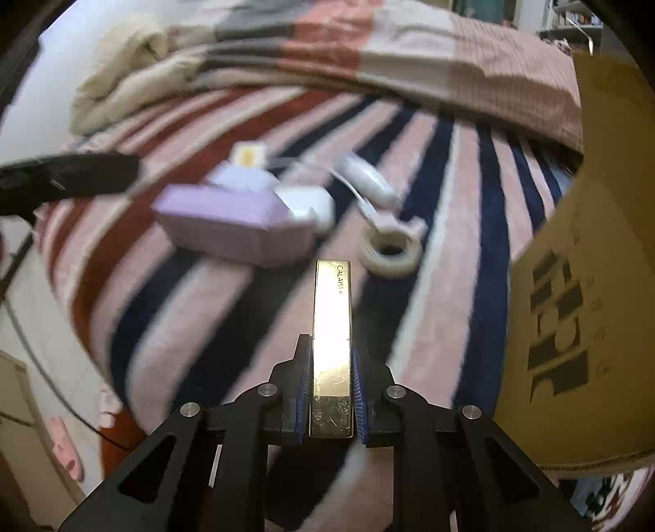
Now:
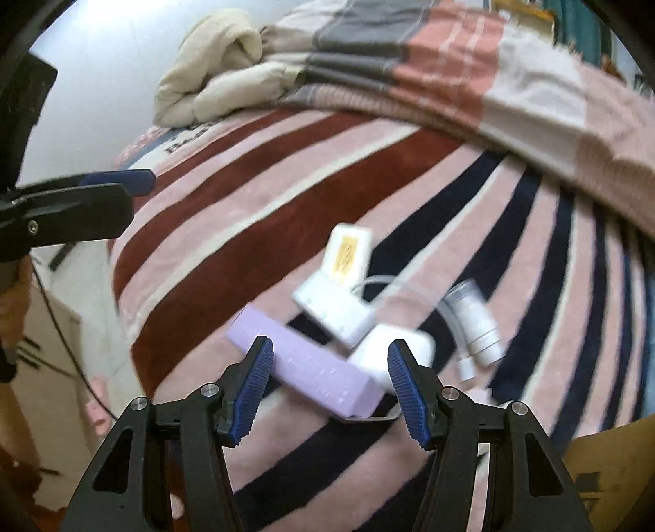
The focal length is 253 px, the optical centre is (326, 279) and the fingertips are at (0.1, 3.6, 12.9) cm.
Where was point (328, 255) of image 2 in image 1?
[232, 158]
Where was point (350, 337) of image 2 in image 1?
[260, 190]
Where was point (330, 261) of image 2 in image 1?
[235, 160]
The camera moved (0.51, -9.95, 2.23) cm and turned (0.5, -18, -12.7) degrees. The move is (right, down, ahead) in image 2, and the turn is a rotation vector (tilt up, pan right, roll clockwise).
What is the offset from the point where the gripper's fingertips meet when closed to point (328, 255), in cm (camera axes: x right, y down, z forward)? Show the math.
Same point in image 1: (232, 158)
Lens distortion: too large to triangulate
Depth ≈ 19.4 cm
Right of the camera = (x - centre x) * depth / focal length = (328 - 326) * 19.4 / 253 = 0.2 cm
Down from the camera = (y - centre y) * depth / focal length = (255 - 279) * 19.4 / 253 = -1.8 cm
From the fingertips = (right, down, depth) - fingertips = (0.2, -1.8, 19.4) - (0.1, 3.6, 12.9) = (0.1, -5.4, 6.5) cm
Would closing now pinch that exact spot? no
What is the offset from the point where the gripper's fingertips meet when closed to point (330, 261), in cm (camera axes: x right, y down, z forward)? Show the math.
Same point in image 1: (235, 160)
Lens distortion: too large to triangulate
Depth ≈ 19.1 cm
Right of the camera = (x - centre x) * depth / focal length = (330 - 326) * 19.1 / 253 = 0.3 cm
Down from the camera = (y - centre y) * depth / focal length = (261 - 279) * 19.1 / 253 = -1.4 cm
From the fingertips = (right, down, depth) - fingertips = (0.3, -1.4, 19.1) - (0.1, 3.6, 12.9) = (0.2, -5.0, 6.2) cm
Would closing now pinch that exact spot? no
